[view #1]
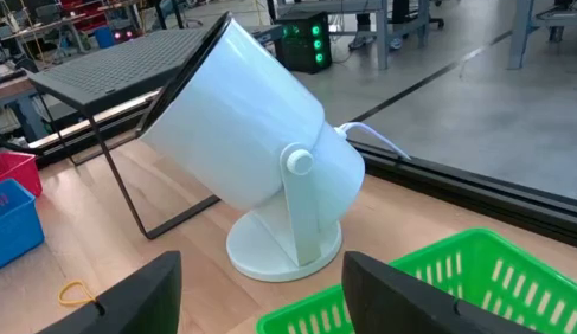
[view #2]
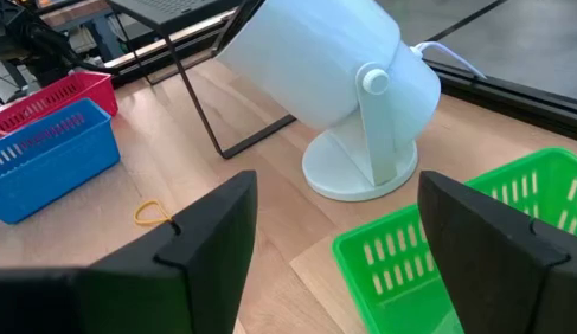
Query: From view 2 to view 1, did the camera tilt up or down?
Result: Up
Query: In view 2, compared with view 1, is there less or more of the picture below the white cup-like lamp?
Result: More
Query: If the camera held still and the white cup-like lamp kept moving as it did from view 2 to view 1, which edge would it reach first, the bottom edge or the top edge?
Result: The bottom edge
